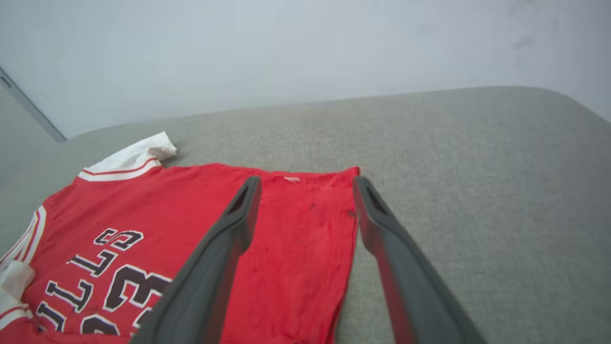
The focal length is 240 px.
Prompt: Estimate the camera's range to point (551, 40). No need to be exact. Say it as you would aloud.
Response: Four hundred fifty-three millimetres.

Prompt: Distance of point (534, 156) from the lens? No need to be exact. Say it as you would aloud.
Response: Two hundred forty-six millimetres.

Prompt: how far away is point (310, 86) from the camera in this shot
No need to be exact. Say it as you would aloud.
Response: Five hundred ninety-four millimetres.

